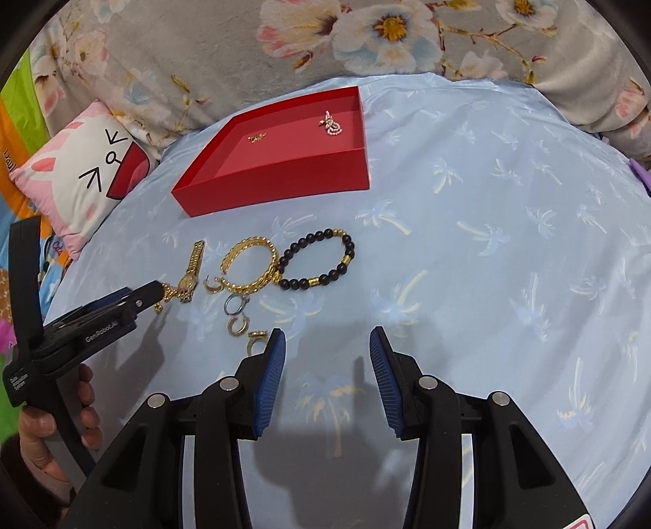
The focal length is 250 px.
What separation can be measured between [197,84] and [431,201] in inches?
22.54

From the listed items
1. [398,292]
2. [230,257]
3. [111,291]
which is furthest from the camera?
[111,291]

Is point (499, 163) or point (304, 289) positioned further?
point (499, 163)

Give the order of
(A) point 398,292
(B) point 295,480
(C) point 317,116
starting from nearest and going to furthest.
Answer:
(B) point 295,480 < (A) point 398,292 < (C) point 317,116

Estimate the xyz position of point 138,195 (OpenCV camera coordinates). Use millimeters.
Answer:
(-422, -175, 426)

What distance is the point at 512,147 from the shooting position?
251 millimetres

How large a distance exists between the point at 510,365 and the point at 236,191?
30.1cm

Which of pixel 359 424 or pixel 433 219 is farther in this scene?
pixel 433 219

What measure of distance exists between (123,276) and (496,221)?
44.8 cm

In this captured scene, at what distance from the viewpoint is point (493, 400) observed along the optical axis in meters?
0.063

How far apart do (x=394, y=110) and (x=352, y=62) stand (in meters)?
0.190

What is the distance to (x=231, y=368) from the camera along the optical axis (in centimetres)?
16.6

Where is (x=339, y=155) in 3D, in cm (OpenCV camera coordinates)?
(1.1, -11.0, 21.7)

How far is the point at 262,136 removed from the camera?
395mm

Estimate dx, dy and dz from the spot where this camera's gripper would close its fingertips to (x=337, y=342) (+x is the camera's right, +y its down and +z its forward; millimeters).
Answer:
(6, 9, 34)

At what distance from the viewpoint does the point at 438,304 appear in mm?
162

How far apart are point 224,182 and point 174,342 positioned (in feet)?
0.575

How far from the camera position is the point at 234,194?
10.42 inches

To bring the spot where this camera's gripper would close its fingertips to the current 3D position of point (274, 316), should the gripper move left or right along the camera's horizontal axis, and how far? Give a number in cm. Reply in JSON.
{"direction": "left", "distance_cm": 4.0}

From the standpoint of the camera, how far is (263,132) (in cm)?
40.6

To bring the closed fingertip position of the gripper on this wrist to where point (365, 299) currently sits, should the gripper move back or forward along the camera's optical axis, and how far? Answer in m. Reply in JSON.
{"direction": "forward", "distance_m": 0.048}

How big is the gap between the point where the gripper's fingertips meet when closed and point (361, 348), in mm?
37

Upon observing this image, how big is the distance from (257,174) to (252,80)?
15.21 inches

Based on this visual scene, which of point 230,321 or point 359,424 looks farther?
point 230,321

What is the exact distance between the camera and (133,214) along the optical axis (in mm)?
375

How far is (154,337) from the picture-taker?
7.73 inches

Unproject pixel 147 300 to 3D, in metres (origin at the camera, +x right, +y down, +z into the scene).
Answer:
(-0.147, 0.022, 0.168)
